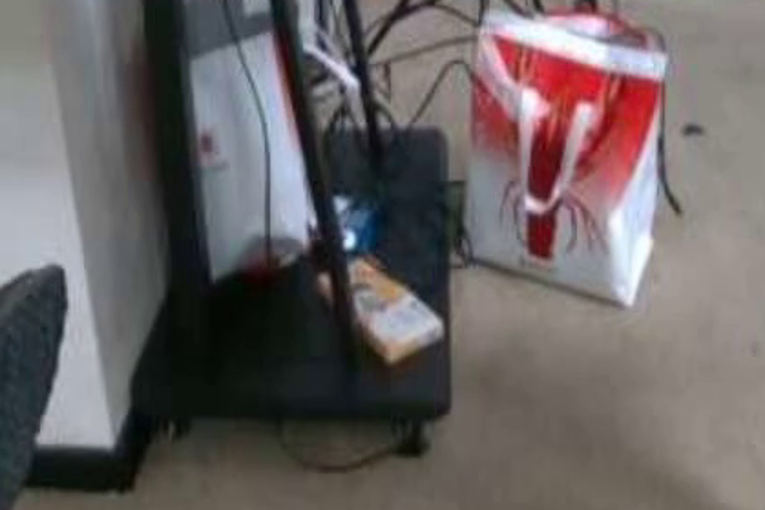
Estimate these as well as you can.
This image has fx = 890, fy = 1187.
the bag seen at (568,83) span across (cm) ... 28
distance from camera to the bag seen at (568,83) (cm) ... 131
